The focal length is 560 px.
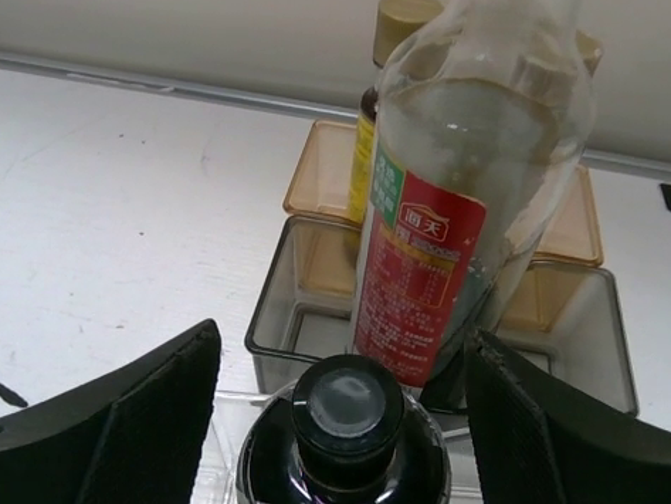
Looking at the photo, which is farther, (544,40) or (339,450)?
(544,40)

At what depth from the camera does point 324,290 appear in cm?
30.2

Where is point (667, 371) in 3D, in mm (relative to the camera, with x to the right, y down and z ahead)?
(187, 67, 299)

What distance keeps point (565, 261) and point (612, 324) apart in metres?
0.036

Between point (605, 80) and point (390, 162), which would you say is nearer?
point (390, 162)

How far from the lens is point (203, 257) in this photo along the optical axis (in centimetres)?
33.8

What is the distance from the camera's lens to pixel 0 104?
432 millimetres

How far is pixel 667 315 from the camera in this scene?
32.6 centimetres

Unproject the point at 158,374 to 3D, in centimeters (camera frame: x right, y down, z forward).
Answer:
(-3.4, 2.3, 10.6)

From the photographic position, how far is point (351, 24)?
0.445m

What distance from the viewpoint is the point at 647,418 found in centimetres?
27.9

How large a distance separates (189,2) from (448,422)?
385 mm

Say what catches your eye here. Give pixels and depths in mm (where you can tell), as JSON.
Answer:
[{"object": "tall clear bottle", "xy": [468, 181]}, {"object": "yellow-capped amber bottle", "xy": [405, 23]}, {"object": "rack", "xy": [271, 310], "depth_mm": 249}, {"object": "squat black-capped jar", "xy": [346, 472], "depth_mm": 117}]

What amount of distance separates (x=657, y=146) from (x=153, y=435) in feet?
1.624

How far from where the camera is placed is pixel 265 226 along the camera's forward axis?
1.176ft

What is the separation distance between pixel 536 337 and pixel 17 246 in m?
0.307

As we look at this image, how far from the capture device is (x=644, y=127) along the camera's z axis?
1.499 feet

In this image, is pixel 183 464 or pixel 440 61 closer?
pixel 183 464
